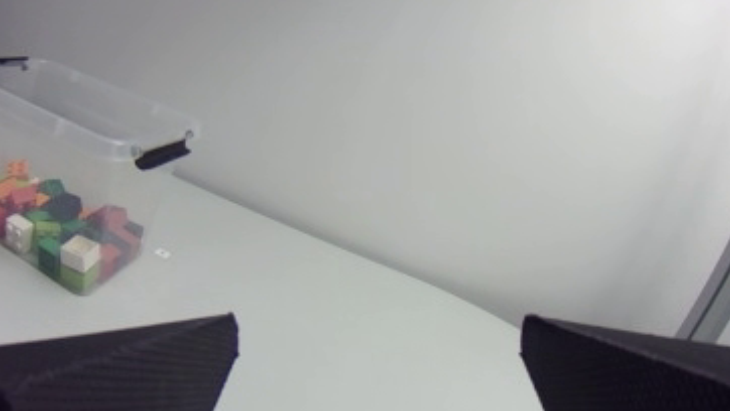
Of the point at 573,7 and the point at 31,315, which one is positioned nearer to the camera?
the point at 31,315

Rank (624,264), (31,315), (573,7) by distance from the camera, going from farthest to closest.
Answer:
(624,264) → (573,7) → (31,315)

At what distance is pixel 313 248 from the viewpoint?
75.7 cm

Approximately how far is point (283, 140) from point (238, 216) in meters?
0.153

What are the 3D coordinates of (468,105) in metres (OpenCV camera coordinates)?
(0.172, -0.167, 0.739)

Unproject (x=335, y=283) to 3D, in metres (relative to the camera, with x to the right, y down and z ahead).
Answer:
(-0.044, 0.115, 0.671)

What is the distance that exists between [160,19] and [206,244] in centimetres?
44.9

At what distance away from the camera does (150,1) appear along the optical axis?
0.736 m

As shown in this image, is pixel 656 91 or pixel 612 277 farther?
pixel 612 277

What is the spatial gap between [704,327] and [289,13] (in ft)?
2.796

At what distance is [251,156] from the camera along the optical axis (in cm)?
79.7

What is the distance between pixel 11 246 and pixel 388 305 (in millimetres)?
515

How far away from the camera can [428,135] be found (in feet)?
2.491

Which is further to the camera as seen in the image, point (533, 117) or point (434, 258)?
point (434, 258)

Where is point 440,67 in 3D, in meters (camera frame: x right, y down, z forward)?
(0.123, -0.228, 0.727)

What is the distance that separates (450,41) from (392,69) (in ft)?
0.355

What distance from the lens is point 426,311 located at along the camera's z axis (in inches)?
27.39

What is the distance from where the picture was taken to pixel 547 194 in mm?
765

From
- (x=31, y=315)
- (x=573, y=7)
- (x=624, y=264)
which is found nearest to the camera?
(x=31, y=315)

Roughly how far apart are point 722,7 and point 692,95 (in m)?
0.206

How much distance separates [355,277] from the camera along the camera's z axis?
2.342 feet

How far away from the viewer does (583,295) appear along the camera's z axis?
0.809m

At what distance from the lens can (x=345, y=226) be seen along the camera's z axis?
0.815m
